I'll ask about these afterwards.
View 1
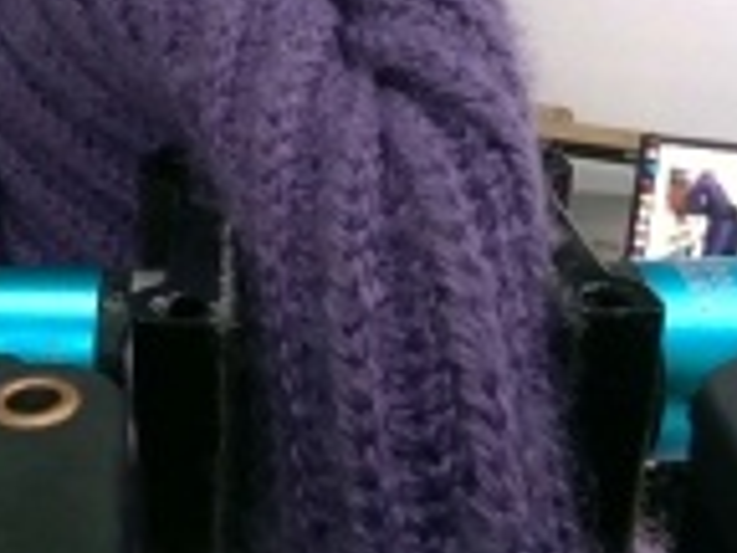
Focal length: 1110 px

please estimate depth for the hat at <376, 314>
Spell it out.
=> nine centimetres
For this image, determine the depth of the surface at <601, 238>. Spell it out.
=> three hundred twenty-five centimetres
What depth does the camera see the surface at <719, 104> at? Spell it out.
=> three hundred eight centimetres
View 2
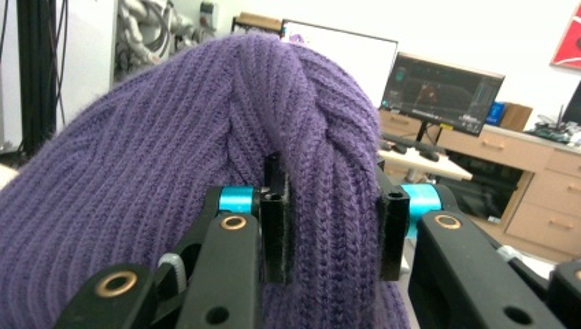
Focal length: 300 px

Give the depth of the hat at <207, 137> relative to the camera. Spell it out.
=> thirteen centimetres
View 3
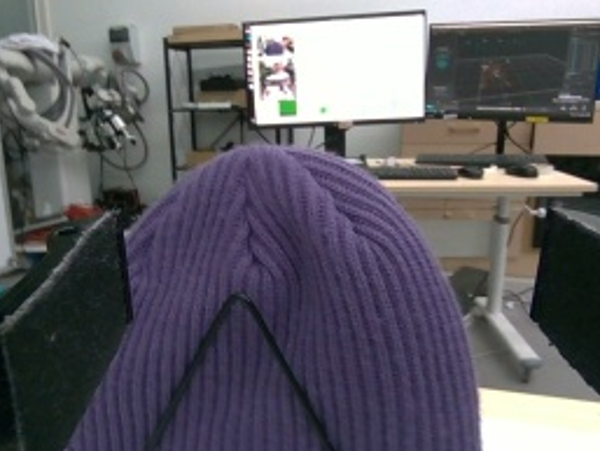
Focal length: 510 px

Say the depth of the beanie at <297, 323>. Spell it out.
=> twenty-two centimetres
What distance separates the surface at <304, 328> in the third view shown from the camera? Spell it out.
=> twenty-two centimetres
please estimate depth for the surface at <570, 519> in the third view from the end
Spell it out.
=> nine centimetres
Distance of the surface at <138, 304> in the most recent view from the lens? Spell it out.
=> twenty-three centimetres
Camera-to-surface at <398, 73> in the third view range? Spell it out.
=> one hundred seventy centimetres
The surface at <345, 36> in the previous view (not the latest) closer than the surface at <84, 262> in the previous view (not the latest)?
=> no
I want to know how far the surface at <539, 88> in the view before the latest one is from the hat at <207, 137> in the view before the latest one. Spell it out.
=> three hundred sixteen centimetres
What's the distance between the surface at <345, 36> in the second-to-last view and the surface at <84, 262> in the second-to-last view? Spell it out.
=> one hundred sixty-three centimetres
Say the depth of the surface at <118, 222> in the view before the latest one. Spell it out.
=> twelve centimetres
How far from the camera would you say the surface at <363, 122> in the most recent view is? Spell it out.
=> one hundred seventy-five centimetres
